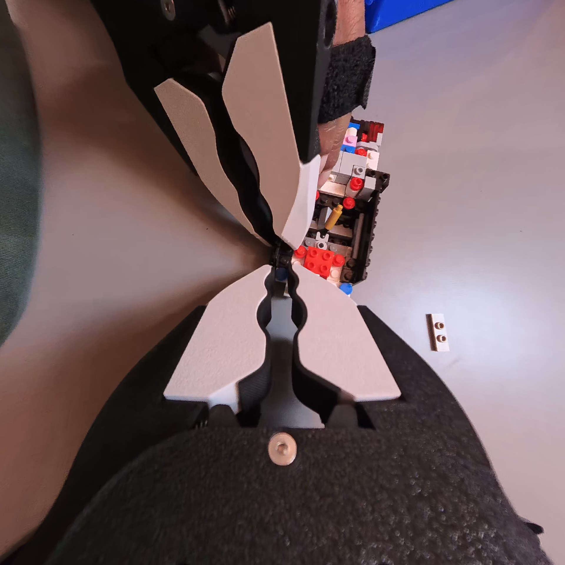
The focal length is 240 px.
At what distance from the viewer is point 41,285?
0.487ft

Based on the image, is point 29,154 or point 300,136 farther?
point 29,154

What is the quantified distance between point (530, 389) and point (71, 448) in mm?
279

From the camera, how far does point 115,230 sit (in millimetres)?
158

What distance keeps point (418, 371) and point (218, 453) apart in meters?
0.06

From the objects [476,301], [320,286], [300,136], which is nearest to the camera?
[300,136]

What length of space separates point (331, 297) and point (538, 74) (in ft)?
0.94

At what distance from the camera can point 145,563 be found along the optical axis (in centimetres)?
3.6

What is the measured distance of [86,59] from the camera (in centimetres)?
18.1

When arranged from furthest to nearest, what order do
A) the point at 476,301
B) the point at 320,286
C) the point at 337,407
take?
the point at 476,301, the point at 320,286, the point at 337,407

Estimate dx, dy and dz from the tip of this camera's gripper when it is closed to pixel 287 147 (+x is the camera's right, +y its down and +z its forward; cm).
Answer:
(0.2, -4.4, -5.3)

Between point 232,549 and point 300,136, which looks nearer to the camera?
point 232,549

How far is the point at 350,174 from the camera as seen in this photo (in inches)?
5.37

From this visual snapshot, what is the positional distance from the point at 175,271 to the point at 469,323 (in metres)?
0.20

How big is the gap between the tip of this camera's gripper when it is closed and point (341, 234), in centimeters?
4.4

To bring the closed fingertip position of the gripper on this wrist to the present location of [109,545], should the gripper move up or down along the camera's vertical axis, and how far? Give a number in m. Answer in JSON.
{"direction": "down", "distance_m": 0.050}

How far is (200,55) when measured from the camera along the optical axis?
0.315ft

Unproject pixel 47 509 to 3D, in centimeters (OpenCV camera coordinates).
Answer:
(-12.5, 12.1, 12.6)

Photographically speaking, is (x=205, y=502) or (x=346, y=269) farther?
(x=346, y=269)

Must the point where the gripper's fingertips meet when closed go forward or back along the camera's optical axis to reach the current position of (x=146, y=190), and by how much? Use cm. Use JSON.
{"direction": "forward", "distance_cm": 2.0}

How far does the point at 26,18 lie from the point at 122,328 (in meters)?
0.26

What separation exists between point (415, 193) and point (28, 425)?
0.28 meters

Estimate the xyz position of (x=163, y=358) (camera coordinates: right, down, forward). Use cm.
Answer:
(-3.7, 2.4, 7.4)

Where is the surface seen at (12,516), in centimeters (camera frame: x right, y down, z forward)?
(-14.2, 12.3, 12.5)

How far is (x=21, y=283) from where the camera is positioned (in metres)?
0.14

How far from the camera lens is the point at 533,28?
0.21 meters

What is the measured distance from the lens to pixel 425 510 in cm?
4.2
